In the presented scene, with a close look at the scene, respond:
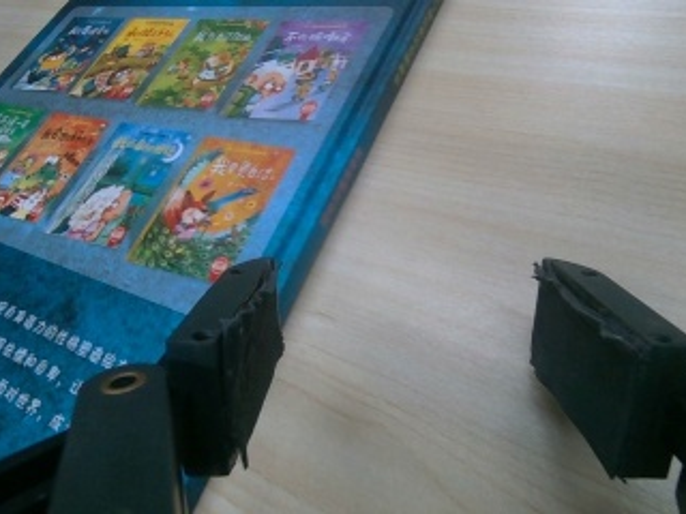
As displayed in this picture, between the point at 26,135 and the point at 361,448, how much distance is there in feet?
0.66

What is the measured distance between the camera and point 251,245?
5.77 inches

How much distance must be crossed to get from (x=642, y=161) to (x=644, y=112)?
18 millimetres

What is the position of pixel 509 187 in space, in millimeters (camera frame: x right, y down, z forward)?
(50, -21, 137)

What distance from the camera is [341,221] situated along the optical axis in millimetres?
148

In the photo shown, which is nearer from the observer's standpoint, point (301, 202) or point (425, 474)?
point (425, 474)

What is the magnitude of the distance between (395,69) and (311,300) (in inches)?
3.55

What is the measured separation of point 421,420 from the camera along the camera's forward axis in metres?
0.11

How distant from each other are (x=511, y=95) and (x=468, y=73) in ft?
0.06

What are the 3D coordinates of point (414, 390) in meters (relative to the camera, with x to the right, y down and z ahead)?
(0.018, 0.034, 0.118)

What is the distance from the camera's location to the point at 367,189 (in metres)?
0.15

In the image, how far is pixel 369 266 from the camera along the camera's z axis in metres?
0.14

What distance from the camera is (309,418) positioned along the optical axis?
12.3cm

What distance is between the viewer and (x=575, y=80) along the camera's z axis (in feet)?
0.48

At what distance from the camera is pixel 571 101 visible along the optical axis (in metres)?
0.14

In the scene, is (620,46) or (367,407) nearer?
(367,407)

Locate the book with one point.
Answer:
(103, 215)

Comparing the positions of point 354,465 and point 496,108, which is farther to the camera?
point 496,108
